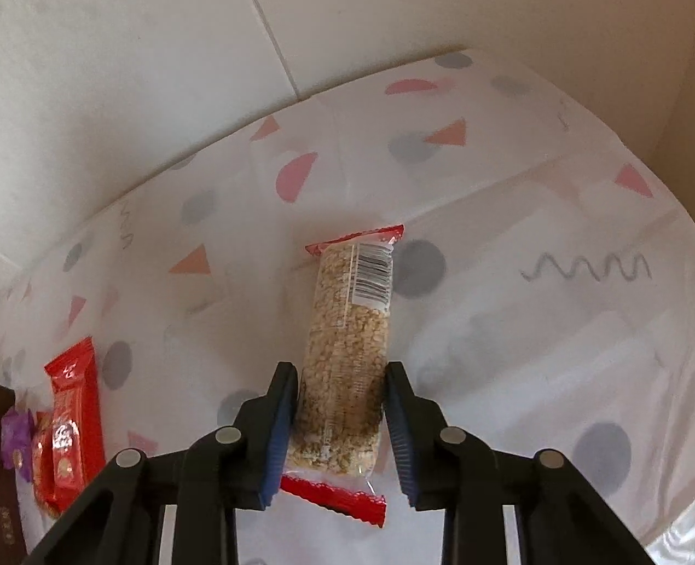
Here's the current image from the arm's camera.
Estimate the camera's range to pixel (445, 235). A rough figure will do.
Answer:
6 inches
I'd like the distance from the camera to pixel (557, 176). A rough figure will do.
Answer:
6 inches
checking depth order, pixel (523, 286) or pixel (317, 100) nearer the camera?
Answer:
Pixel (523, 286)
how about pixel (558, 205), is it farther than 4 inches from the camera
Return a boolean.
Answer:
True
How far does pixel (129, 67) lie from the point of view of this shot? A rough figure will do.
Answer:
7 inches
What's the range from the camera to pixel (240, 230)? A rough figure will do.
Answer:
8 inches
